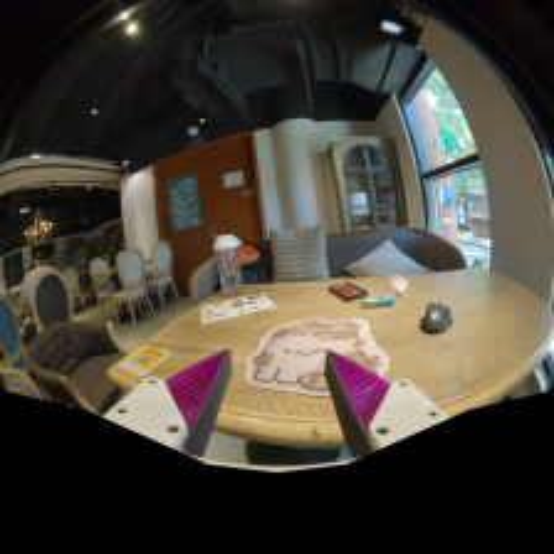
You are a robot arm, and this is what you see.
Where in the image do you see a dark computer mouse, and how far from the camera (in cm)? <436, 317>, 34.0 centimeters
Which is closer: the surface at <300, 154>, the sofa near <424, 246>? the sofa near <424, 246>
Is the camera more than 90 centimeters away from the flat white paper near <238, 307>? no
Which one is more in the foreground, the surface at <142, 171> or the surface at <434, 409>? the surface at <434, 409>
